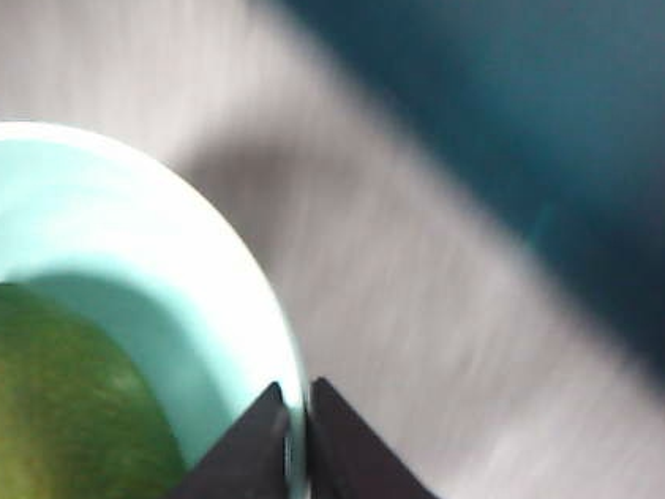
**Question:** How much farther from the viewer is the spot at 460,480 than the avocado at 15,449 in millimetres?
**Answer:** 78

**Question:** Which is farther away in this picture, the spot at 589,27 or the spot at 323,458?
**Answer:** spot at 589,27

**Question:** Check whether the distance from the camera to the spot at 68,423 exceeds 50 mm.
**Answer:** Yes.

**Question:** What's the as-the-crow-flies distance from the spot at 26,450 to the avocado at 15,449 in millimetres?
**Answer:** 2

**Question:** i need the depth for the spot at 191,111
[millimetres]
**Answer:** 210

